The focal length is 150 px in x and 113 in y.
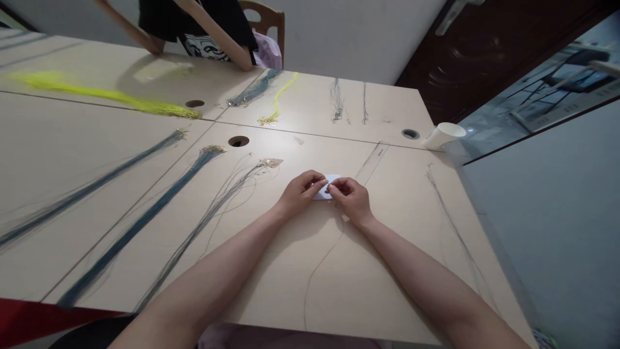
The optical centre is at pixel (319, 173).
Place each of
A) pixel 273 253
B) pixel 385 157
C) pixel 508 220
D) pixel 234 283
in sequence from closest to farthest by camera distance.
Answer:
pixel 234 283 < pixel 273 253 < pixel 385 157 < pixel 508 220

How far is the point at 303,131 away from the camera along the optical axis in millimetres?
461

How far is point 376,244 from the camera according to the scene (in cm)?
26.1

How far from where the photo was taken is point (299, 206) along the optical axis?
0.26 meters

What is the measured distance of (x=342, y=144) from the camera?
17.53 inches

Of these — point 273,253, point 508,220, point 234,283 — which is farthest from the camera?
point 508,220

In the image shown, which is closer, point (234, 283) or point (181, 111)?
point (234, 283)

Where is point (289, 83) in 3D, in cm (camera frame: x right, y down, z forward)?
(-12.2, -48.8, 62.1)

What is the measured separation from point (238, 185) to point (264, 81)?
1.908 feet

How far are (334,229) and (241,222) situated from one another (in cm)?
18.1

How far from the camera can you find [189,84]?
530mm

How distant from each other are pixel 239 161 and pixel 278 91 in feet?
1.41

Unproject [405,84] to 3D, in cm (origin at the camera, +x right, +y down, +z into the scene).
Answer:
(83.7, -116.6, 149.8)

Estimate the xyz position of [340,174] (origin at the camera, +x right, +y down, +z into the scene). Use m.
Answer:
(0.050, 0.002, 0.376)

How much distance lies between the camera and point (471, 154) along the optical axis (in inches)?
67.48

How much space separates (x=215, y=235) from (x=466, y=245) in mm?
493

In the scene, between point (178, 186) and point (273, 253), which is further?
point (178, 186)

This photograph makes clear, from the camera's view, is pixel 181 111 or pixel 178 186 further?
pixel 181 111

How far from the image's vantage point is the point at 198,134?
41.4 cm

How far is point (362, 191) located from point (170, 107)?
619mm

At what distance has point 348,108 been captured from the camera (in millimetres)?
557

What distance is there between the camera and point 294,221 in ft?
0.99

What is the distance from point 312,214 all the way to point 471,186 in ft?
6.30
